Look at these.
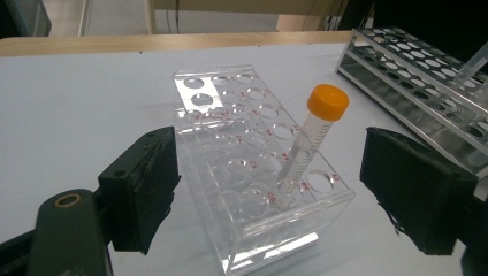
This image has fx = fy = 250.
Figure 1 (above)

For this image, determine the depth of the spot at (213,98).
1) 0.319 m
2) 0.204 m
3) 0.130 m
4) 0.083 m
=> 2) 0.204 m
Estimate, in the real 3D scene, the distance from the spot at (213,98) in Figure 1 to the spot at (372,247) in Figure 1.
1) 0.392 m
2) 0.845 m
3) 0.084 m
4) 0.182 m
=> 4) 0.182 m
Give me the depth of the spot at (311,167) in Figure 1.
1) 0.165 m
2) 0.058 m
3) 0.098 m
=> 1) 0.165 m
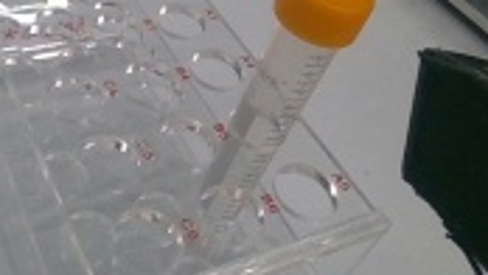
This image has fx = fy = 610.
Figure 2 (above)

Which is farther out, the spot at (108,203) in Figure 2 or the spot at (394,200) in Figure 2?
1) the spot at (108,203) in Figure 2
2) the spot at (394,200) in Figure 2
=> 2) the spot at (394,200) in Figure 2
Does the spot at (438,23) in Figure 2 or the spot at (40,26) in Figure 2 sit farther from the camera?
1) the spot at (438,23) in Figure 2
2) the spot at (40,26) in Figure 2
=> 1) the spot at (438,23) in Figure 2
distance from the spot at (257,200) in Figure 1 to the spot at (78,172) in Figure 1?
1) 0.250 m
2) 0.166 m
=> 2) 0.166 m
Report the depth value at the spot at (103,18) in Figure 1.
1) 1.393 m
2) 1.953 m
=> 2) 1.953 m
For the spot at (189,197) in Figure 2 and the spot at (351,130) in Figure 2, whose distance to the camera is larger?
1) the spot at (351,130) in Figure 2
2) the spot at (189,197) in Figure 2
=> 1) the spot at (351,130) in Figure 2
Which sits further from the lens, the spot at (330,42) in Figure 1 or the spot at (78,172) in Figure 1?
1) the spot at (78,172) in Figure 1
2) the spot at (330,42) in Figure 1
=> 2) the spot at (330,42) in Figure 1
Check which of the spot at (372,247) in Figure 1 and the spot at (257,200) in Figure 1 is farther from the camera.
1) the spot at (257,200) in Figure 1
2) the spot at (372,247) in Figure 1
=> 2) the spot at (372,247) in Figure 1
